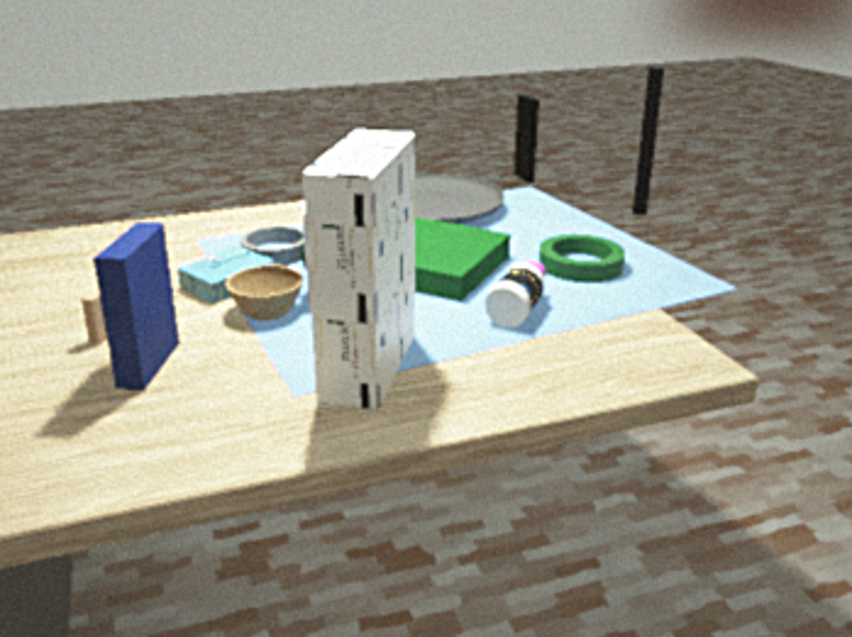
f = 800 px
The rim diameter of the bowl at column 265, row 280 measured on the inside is 8 cm.
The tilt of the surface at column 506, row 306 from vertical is 1 degree.
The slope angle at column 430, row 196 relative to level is 2 degrees.
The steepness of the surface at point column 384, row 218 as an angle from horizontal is 90 degrees.
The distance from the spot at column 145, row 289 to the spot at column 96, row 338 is 13 cm.
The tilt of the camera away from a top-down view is 63 degrees.
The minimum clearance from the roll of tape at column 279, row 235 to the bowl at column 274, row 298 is 8 cm.
